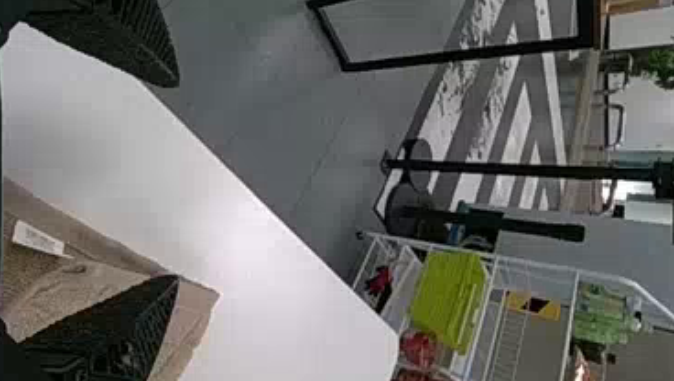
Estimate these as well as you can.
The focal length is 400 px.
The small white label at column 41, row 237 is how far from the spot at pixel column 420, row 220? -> 2.18m
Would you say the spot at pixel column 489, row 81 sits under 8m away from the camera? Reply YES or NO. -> YES
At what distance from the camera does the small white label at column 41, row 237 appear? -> 0.22m
